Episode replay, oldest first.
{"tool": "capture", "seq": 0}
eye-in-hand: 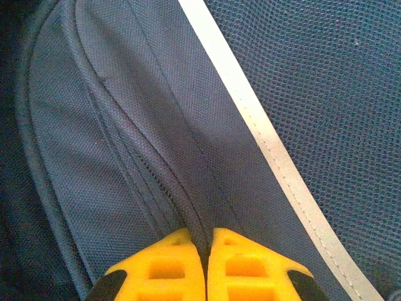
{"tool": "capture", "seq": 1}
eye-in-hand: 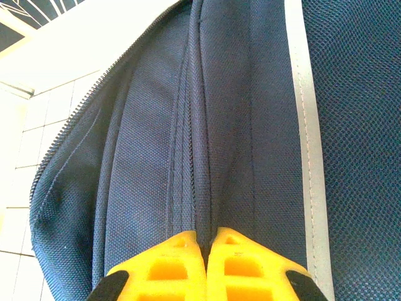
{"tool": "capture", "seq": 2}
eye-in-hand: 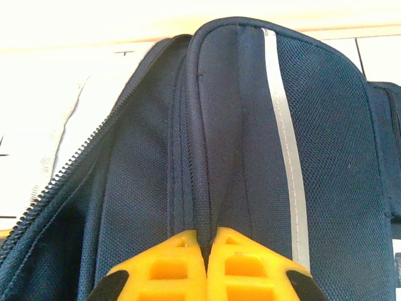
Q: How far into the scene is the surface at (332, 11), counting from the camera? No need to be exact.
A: 41 cm.
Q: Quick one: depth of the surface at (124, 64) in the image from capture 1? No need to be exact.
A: 12 cm.
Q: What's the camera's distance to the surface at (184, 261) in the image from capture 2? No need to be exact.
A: 7 cm.
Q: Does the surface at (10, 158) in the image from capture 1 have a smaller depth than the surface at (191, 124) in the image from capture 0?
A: No.
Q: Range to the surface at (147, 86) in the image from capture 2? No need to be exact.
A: 13 cm.
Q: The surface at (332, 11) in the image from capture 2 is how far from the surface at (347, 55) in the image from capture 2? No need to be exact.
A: 8 cm.
